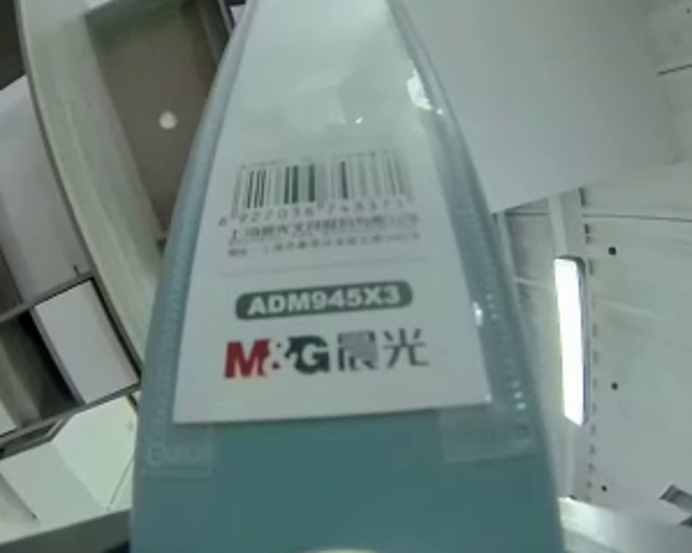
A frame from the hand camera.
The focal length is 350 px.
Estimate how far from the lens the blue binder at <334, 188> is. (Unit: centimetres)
9.3 cm
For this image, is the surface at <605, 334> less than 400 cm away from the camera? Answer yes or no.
yes
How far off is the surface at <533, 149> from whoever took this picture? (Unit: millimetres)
1163 mm
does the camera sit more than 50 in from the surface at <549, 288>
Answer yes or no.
yes
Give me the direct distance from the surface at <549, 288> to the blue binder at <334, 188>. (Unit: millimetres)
2829 mm
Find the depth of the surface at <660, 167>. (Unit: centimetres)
146.5 cm
